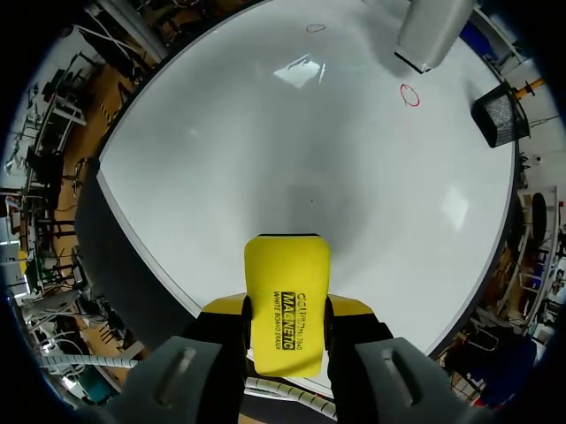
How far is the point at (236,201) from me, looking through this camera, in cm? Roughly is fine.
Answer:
about 17 centimeters
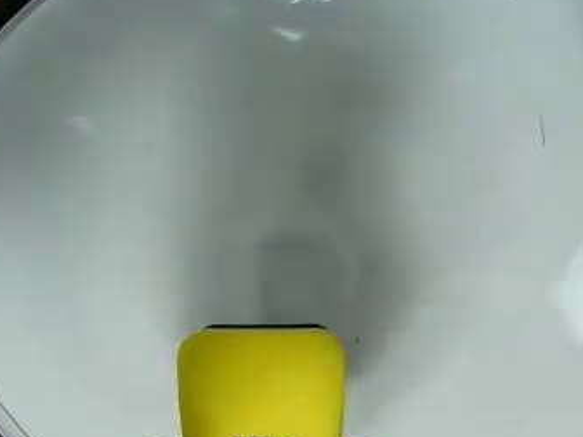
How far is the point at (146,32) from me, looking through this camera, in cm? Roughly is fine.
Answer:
about 18 centimeters
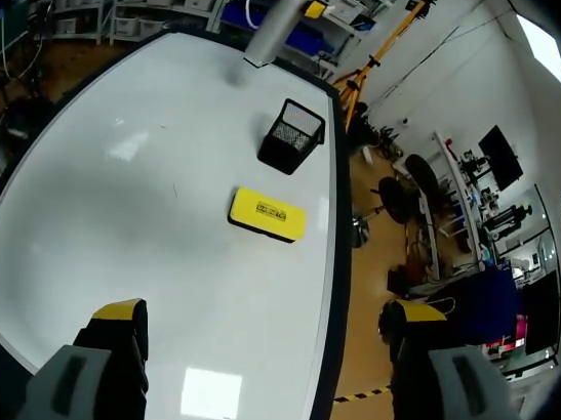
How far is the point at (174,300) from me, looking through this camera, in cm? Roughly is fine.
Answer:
about 22 centimeters
